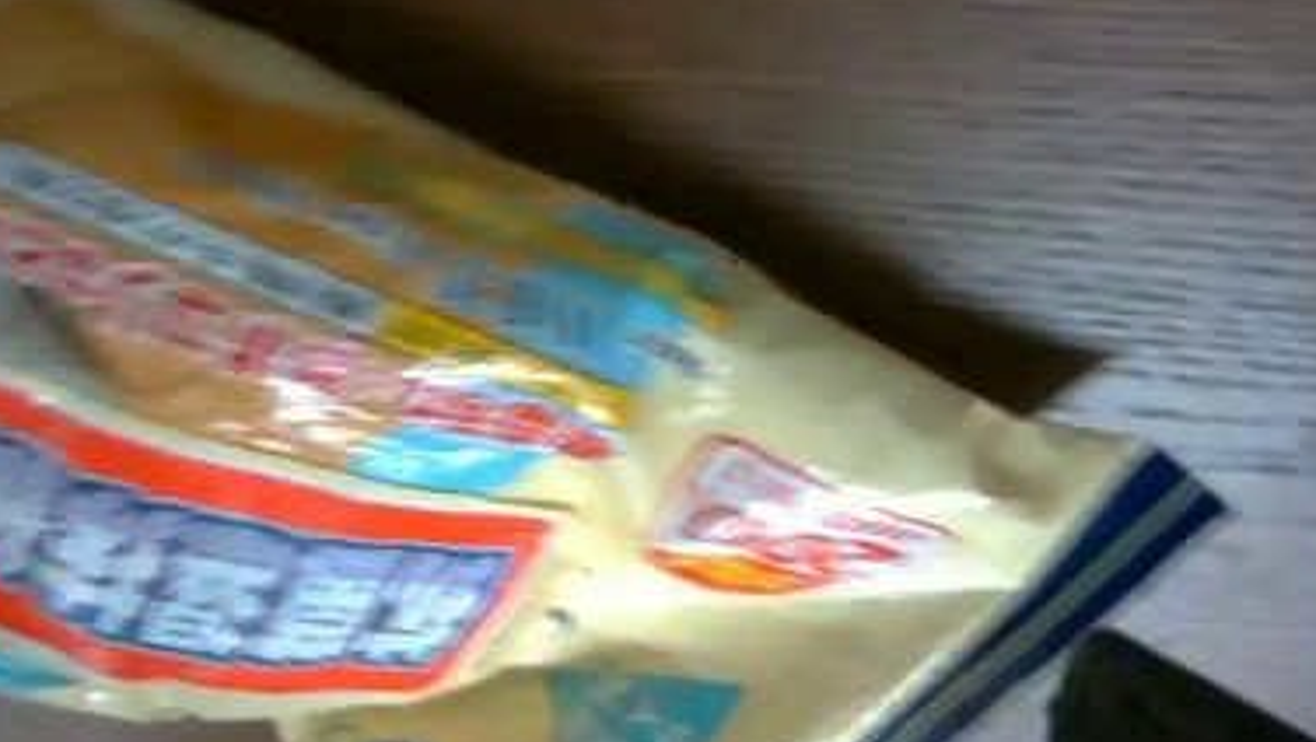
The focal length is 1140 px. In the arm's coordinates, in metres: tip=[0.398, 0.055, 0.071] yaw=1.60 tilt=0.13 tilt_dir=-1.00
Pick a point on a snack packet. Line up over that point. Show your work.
Snack packet: pixel (29, 330)
Where the gripper would land: (552, 367)
Gap right in the image ≈ -0.058 m
Gap up in the image ≈ 0.010 m
Image right, in the arm's axes = (cos(yaw), sin(yaw)) = (cos(1.60), sin(1.60)) = (-0.029, 1.000)
Image up, in the arm's axes = (-sin(yaw), cos(yaw)) = (-1.000, -0.029)
Move = gap right * image right + gap up * image up = -0.058 * (-0.029, 1.000) + 0.010 * (-1.000, -0.029) = (-0.008, -0.058) m
Target = tip + move = (0.398, 0.055) + (-0.008, -0.058) = (0.390, -0.003) m
Length of the move = sqrt((-0.008)^2 + (-0.058)^2) = 0.059 m
Lined up before the move (within 0.02 m)? 0.059 >= 0.02, so no
